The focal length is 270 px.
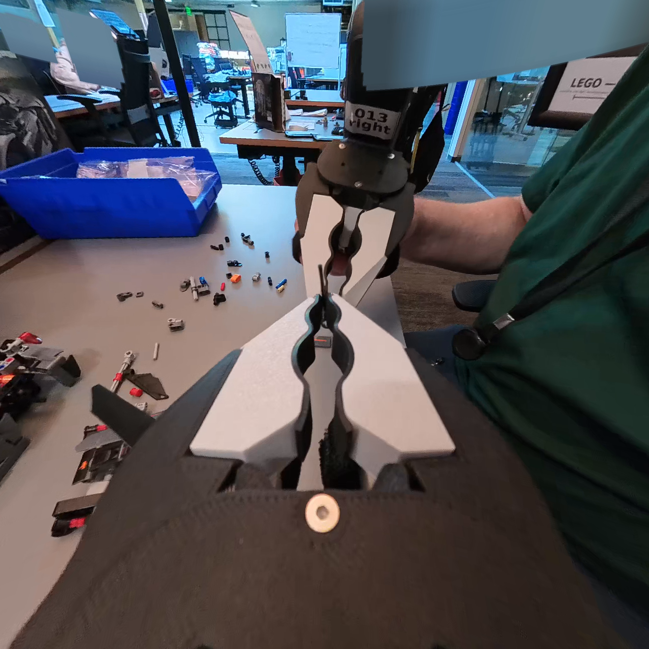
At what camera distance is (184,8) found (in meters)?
4.736

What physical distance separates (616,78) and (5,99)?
99.4cm

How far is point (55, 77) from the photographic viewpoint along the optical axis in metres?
1.974

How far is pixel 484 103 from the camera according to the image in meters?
3.594

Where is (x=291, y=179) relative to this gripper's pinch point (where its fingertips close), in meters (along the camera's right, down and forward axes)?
(-0.205, -0.896, 1.558)

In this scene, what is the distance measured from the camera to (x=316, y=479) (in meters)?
0.212

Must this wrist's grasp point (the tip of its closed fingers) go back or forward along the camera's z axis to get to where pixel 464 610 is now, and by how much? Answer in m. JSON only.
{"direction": "back", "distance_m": 0.113}

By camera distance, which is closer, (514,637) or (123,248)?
(514,637)

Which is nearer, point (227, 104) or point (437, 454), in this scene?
point (437, 454)

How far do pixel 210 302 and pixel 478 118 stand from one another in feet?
16.149

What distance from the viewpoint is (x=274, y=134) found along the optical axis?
163.0 centimetres

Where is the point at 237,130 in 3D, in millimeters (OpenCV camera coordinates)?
(-540, -1202, 1688)

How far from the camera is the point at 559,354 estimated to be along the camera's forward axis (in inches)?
8.30

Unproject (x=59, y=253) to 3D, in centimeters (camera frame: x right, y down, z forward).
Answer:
(-43.6, -11.8, 44.9)

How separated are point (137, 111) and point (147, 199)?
2264mm

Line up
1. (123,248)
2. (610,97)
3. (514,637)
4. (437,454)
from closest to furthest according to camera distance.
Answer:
(514,637) < (437,454) < (610,97) < (123,248)

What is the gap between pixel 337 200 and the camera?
21.4 cm

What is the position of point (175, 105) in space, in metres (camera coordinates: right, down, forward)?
(-1.599, -2.341, 2.917)

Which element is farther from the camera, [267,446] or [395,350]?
[395,350]

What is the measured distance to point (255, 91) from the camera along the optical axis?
5.511ft

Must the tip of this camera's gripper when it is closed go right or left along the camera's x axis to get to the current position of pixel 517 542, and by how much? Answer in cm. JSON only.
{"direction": "right", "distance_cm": 3.5}

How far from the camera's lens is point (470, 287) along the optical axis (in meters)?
0.475

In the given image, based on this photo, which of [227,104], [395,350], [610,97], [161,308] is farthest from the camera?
[227,104]

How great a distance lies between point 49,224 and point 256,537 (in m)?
0.647

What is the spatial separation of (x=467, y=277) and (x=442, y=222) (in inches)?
62.73

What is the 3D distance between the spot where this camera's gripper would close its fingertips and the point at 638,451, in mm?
220

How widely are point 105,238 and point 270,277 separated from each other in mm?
332
